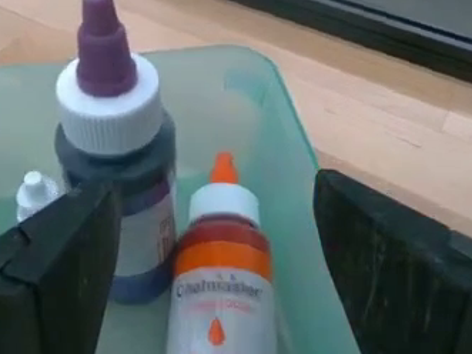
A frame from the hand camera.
Query: A bar sliding in from the right side of the image would reach which one last, the upright orange food coloring bottle located at (217, 270) or the upright purple-tipped bottle located at (113, 134)?
Result: the upright purple-tipped bottle
Query: Someone named the side of the upright purple-tipped bottle located at (113, 134) that the upright orange food coloring bottle located at (217, 270) is on and got it wrong. Which side did they name, left or right?
Result: left
Query: With y growing downward, would a filter keeping objects whose y is smaller than the y of the upright orange food coloring bottle located at (217, 270) keep the upright purple-tipped bottle located at (113, 134)?
Result: yes
